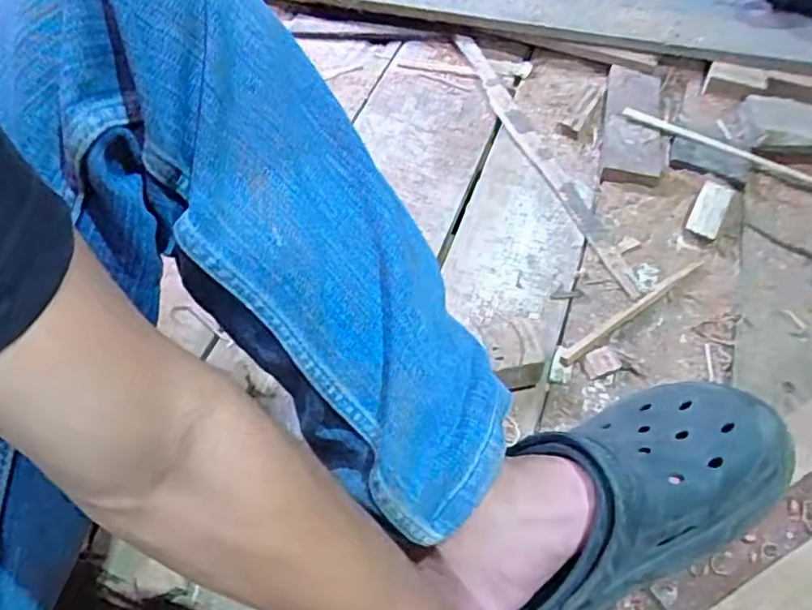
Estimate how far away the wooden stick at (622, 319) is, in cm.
70.0
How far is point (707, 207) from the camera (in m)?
0.778
